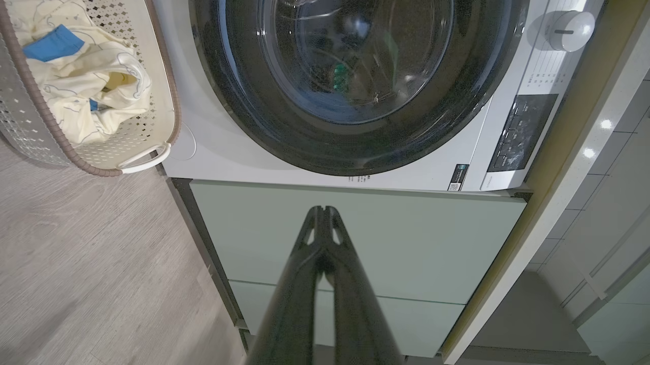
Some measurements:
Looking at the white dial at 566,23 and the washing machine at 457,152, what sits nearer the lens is the white dial.
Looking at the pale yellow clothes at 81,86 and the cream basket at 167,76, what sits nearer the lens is the pale yellow clothes.
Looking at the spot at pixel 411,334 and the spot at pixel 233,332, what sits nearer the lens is the spot at pixel 411,334.
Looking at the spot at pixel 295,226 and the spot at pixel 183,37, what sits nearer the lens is the spot at pixel 183,37.
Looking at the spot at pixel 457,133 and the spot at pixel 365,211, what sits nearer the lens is the spot at pixel 457,133.
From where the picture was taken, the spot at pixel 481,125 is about 437 mm away.
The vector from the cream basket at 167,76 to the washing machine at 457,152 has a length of 567 mm.
